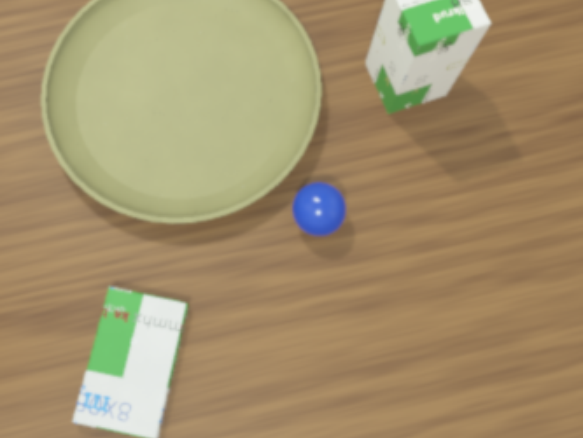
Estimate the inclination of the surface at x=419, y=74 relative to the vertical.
0°
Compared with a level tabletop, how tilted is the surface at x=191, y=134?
0°
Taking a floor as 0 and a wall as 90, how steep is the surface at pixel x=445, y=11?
0°
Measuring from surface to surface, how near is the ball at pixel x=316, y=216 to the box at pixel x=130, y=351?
3 inches
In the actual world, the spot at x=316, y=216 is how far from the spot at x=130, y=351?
5 inches
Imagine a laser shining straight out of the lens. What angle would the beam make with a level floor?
76°
